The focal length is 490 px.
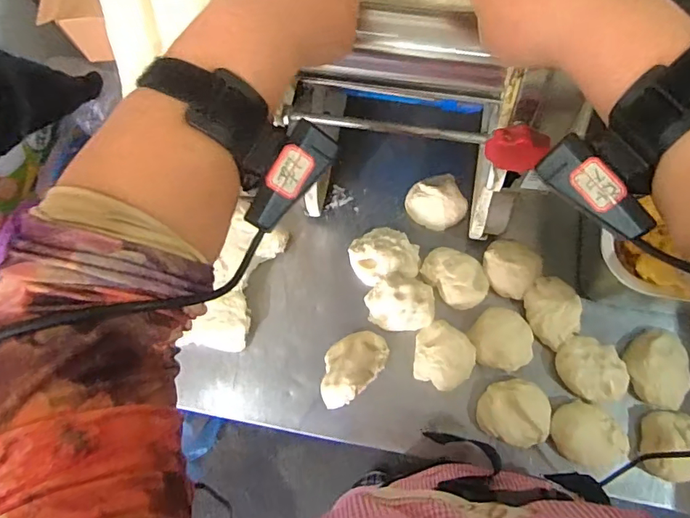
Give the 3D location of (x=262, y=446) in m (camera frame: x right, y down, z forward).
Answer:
(-0.222, 0.516, 1.366)

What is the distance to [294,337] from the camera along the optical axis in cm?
63.3

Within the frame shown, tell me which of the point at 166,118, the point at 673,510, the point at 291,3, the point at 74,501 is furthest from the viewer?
the point at 673,510

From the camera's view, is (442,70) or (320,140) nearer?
(320,140)

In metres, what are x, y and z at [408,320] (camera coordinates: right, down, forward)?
(0.079, 0.075, 0.591)

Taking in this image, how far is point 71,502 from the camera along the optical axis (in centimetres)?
19.8

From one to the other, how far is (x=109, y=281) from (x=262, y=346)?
0.421 m

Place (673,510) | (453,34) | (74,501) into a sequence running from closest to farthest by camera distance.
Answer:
(74,501)
(453,34)
(673,510)

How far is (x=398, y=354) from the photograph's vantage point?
62.1 cm

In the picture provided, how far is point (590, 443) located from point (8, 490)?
1.754ft

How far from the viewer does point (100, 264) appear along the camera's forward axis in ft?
0.758

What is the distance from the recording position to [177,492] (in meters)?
0.230

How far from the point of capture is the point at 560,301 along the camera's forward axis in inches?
22.37

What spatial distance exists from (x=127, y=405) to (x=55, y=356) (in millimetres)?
36

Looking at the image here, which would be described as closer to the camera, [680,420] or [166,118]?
[166,118]

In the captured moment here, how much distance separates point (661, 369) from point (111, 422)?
574 millimetres

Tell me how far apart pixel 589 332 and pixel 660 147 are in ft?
1.410

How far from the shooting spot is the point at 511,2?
271 millimetres

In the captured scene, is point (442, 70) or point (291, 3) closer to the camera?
point (291, 3)

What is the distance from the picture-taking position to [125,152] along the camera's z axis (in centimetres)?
24.3

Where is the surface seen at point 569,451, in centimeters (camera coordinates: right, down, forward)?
(25.6, 21.8, 53.4)

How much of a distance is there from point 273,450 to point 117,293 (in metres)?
1.251

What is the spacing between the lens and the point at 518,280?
1.942 ft
